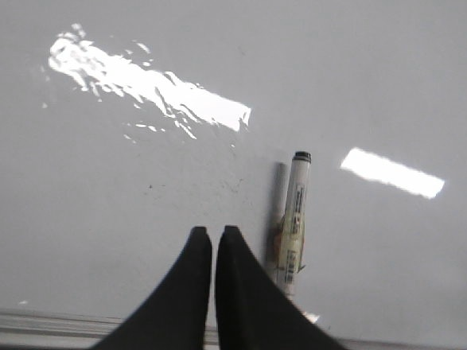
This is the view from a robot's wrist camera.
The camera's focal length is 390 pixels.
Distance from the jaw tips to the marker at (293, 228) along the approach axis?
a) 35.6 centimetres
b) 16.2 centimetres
b)
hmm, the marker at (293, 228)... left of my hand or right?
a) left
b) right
b)
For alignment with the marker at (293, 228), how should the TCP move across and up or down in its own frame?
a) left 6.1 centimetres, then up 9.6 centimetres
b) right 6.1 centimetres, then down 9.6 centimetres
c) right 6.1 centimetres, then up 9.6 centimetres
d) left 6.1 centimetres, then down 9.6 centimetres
b)
